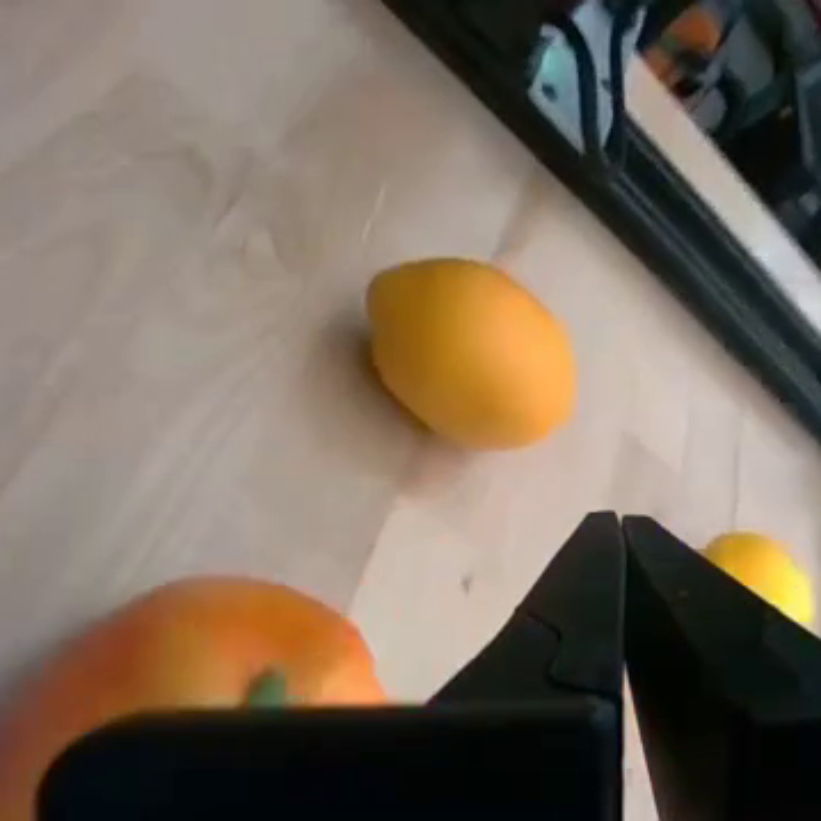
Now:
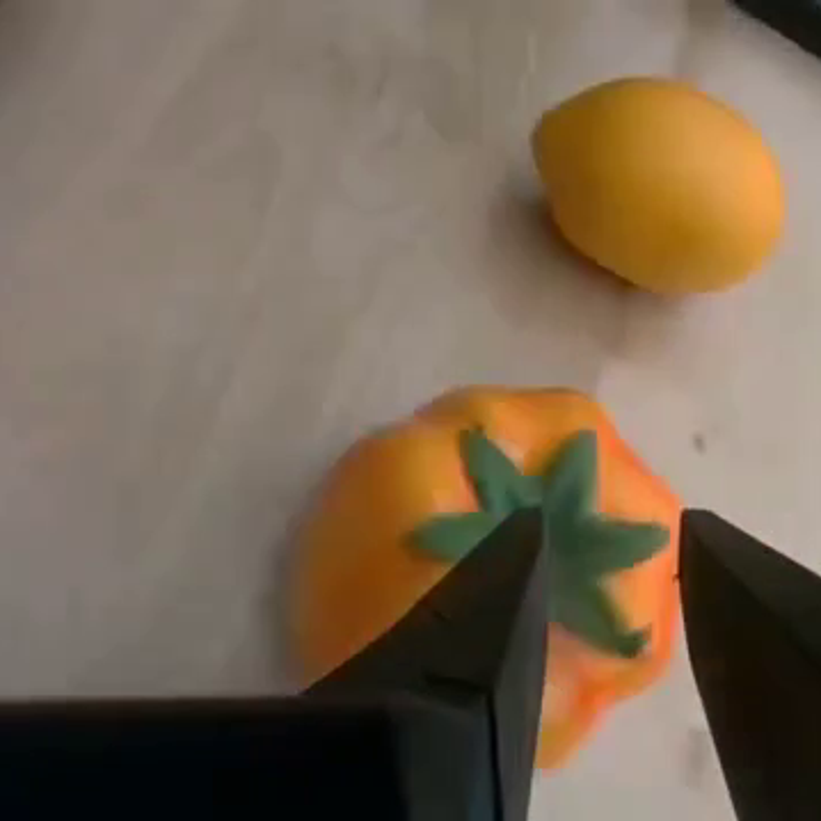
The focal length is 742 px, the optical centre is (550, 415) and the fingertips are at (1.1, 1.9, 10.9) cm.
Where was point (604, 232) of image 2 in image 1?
[422, 389]
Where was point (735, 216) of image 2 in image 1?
[535, 396]
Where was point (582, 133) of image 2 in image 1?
[415, 301]
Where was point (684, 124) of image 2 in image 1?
[503, 312]
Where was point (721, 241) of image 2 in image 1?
[521, 414]
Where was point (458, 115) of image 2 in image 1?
[302, 244]
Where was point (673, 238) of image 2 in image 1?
[481, 406]
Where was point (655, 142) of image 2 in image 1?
[477, 323]
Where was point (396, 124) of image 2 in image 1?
[241, 240]
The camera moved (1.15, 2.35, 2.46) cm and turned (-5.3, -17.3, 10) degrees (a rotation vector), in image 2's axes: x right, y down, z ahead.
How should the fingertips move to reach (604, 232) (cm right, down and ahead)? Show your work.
Match in image 1: (422, 389)
Lens distortion: small
With the camera's turn undone = (422, 389) rotated by (5.3, 17.3, -10) degrees = (638, 323)
Shift in y = 323 − 232 = 91 px
Pixels from centre = 323 − 415 = -92 px
Depth = (focal length × move down − pixels from centre × move ahead) ÷ shift = (742 × 2.35 − (-92) × 2.46) ÷ 91 = (1743.7 − (-226.32)) ÷ 91 = 1970.02 ÷ 91 = 21.6 cm
Right of the camera = (x − centre x) × depth ÷ focal length = (604 − 550) × 21.6 ÷ 742 = 1.6 cm
Down from the camera = (y − centre y) × depth ÷ focal length = (232 − 415) × 21.6 ÷ 742 = -5.3 cm
From the fingertips = (right, down, depth) − fingertips = (1.6, -5.3, 21.6) − (1.1, 1.9, 10.9) = (0.5, -7.2, 10.7) cm
Between the fingers? no
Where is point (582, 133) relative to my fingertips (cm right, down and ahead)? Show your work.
Match in image 1: (415, 301)
Lens distortion: small
With the camera's turn undone = (415, 301) rotated by (5.3, 17.3, -10) degrees = (616, 237)
Shift in y = 237 − 133 = 104 px
Pixels from centre = 237 − 415 = -178 px
Depth = (focal length × move down − pixels from centre × move ahead) ÷ shift = (742 × 2.35 − (-178) × 2.46) ÷ 104 = (1743.7 − (-437.88)) ÷ 104 = 2181.58 ÷ 104 = 21.0 cm
Right of the camera = (x − centre x) × depth ÷ focal length = (582 − 550) × 21.0 ÷ 742 = 0.9 cm
Down from the camera = (y − centre y) × depth ÷ focal length = (133 − 415) × 21.0 ÷ 742 = -8.0 cm
From the fingertips = (right, down, depth) − fingertips = (0.9, -8.0, 21.0) − (1.1, 1.9, 10.9) = (-0.2, -9.9, 10.1) cm
Between the fingers? no
